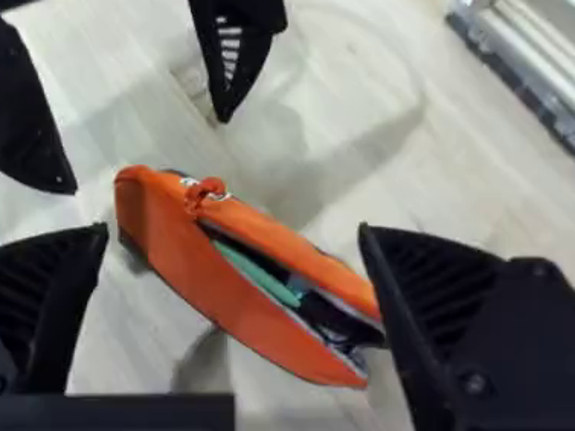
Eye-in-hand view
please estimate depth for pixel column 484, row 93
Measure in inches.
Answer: 19.5
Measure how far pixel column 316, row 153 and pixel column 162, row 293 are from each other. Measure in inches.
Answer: 6.9
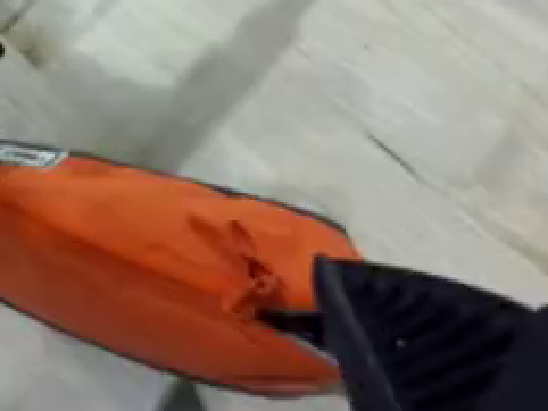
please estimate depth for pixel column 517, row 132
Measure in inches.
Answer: 16.5
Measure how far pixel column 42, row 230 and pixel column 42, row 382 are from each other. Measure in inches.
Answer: 4.1
